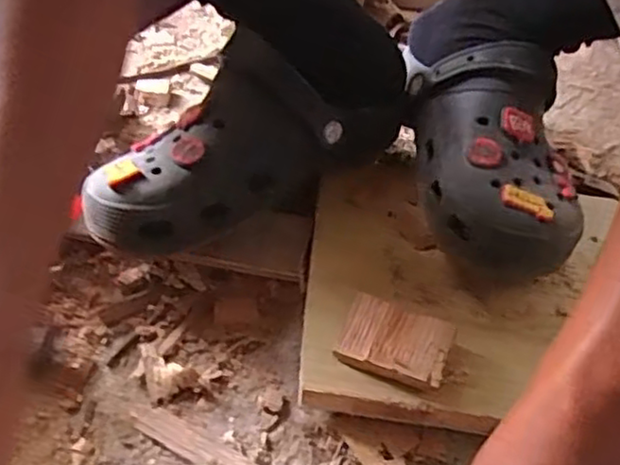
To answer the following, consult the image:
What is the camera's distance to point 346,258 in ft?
1.422

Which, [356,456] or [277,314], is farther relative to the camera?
[277,314]

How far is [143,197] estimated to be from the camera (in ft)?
1.276

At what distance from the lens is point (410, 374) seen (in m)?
0.366

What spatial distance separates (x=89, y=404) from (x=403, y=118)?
294 millimetres

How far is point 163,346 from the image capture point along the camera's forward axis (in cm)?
41.5

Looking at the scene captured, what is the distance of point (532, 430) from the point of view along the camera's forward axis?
0.234 meters

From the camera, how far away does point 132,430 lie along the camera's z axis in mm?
377

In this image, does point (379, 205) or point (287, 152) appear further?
point (379, 205)

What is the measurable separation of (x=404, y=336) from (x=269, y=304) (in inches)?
3.69

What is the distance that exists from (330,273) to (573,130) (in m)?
0.296

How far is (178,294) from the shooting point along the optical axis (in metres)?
0.435

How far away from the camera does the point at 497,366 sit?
0.380 metres

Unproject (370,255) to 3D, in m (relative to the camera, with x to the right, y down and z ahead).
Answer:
(0.039, 0.015, 0.438)

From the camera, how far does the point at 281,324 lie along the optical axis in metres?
0.425

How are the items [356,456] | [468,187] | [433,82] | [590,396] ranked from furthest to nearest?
[433,82], [468,187], [356,456], [590,396]

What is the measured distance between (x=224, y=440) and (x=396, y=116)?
26.2 centimetres

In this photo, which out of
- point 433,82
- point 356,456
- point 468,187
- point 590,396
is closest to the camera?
point 590,396

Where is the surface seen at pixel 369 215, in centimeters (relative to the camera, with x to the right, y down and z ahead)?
(4.1, -1.2, 46.3)

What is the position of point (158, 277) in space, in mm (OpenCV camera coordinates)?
(-101, 30, 445)

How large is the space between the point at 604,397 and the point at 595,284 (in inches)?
1.58

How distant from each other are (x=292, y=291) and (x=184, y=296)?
0.070m

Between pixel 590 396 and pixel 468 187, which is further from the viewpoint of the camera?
pixel 468 187
